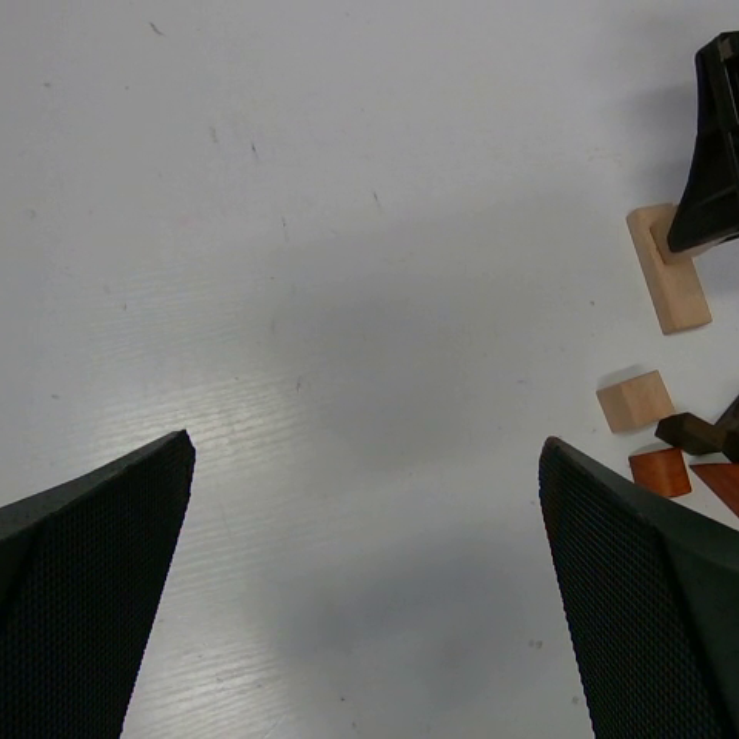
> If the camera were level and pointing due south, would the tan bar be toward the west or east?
west
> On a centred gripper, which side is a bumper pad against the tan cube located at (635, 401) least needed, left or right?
left
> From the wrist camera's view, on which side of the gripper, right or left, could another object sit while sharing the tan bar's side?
right
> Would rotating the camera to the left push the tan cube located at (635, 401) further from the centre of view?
yes
